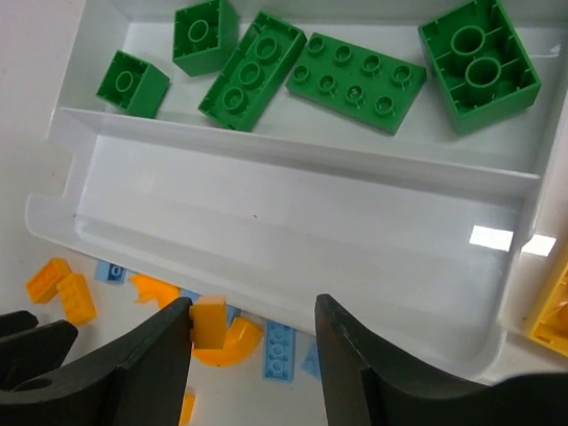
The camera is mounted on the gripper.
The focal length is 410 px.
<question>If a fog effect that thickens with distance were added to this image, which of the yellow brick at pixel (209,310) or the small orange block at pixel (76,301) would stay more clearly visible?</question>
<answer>The yellow brick.</answer>
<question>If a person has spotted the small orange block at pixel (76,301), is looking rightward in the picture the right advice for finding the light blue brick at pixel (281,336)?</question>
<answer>Yes.</answer>
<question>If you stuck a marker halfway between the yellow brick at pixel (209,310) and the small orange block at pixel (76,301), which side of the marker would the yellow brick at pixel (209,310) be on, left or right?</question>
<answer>Right.</answer>
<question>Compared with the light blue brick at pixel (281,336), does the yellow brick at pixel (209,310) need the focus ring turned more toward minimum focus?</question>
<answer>Yes.</answer>
